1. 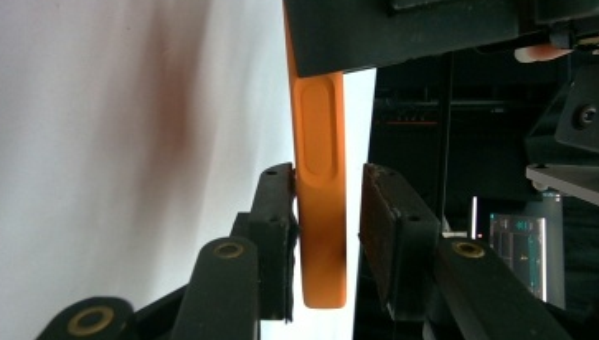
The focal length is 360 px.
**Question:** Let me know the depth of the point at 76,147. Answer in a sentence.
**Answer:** The camera sees the point at 76,147 at a depth of 10.3cm.

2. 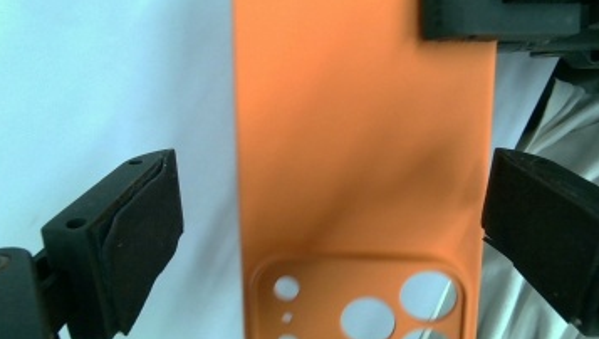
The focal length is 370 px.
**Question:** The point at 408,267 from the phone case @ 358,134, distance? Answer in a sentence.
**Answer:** The Euclidean distance from the point at 408,267 to the phone case @ 358,134 measures 4.2cm.

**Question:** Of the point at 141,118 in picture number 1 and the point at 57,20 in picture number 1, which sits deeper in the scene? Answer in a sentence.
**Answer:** Between the point at 141,118 in picture number 1 and the point at 57,20 in picture number 1, the more distant from the lens is the point at 141,118 in picture number 1.

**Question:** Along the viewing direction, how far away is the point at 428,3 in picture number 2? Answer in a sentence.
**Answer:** Relative to the camera, the point at 428,3 in picture number 2 sits at a depth of 9.1cm.

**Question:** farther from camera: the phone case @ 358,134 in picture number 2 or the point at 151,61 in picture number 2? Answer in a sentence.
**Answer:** Depth comparison of the phone case @ 358,134 in picture number 2 and the point at 151,61 in picture number 2: the farther is the point at 151,61 in picture number 2.

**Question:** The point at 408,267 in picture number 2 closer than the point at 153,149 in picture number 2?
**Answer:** yes

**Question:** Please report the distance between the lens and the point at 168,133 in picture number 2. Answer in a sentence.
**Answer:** The point at 168,133 in picture number 2 has a depth from the camera of 15.8cm.

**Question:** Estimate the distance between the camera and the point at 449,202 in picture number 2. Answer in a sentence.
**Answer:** The distance from the camera to the point at 449,202 in picture number 2 is 10.2cm.

